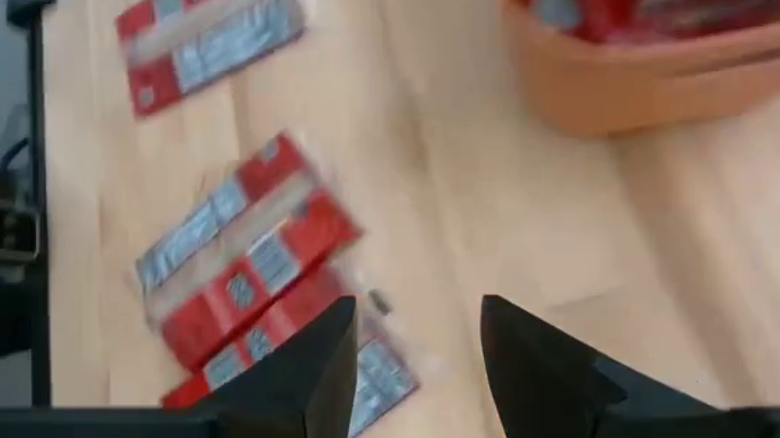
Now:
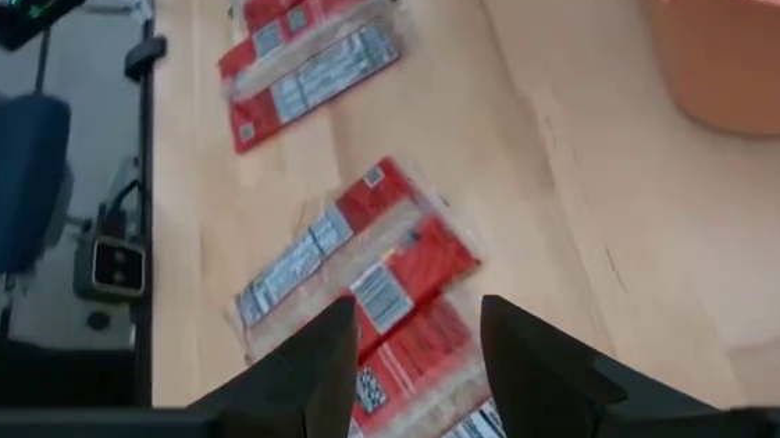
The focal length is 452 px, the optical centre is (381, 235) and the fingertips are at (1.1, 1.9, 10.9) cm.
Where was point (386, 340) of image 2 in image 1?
[276, 301]
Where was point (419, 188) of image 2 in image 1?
[311, 163]
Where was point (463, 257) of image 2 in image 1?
[348, 228]
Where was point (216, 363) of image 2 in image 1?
[117, 328]
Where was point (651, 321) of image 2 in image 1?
[494, 285]
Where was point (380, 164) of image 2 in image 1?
[277, 138]
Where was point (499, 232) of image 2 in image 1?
[379, 206]
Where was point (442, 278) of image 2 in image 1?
[329, 246]
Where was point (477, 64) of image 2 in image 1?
[369, 48]
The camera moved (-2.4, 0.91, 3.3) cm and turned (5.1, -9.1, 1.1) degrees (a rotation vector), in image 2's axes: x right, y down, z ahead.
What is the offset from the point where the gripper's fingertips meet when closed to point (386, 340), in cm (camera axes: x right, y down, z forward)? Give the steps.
Same point in image 1: (276, 301)
Lens distortion: small
With the camera's turn undone = (276, 301) rotated by (-5.1, 9.1, -1.1) degrees = (350, 342)
Shift in x = 350 - 386 = -36 px
Pixels from centre = 350 - 381 = -31 px
Depth = (focal length × move right - pixels from centre × move ahead) / shift = (452 × (-2.4) - (-31) × 3.3) / (-36) = (-1084.8 - (-102.3)) / (-36) = -982.5 / (-36) = 27.3 cm
Right of the camera = (x - centre x) × depth / focal length = (386 - 381) × 27.3 / 452 = 0.3 cm
Down from the camera = (y - centre y) × depth / focal length = (340 - 235) × 27.3 / 452 = 6.3 cm
From the fingertips = (right, down, depth) - fingertips = (0.3, 6.3, 27.3) - (1.1, 1.9, 10.9) = (-0.8, 4.4, 16.4) cm
If I closed now, would that point be between the fingertips? no
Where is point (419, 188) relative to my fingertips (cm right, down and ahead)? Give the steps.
Same point in image 1: (311, 163)
Lens distortion: small
With the camera's turn undone = (311, 163) rotated by (-5.1, 9.1, -1.1) degrees = (383, 205)
Shift in x = 383 - 419 = -36 px
Pixels from centre = 383 - 381 = 2 px
Depth = (focal length × move right - pixels from centre × move ahead) / shift = (452 × (-2.4) - 2 × 3.3) / (-36) = (-1084.8 - 6.6) / (-36) = -1091.4 / (-36) = 30.3 cm
Right of the camera = (x - centre x) × depth / focal length = (419 - 381) × 30.3 / 452 = 2.5 cm
Down from the camera = (y - centre y) × depth / focal length = (188 - 235) × 30.3 / 452 = -3.2 cm
From the fingertips = (right, down, depth) - fingertips = (2.5, -3.2, 30.3) - (1.1, 1.9, 10.9) = (1.4, -5.1, 19.4) cm
If I closed now, would that point be between the fingertips? no
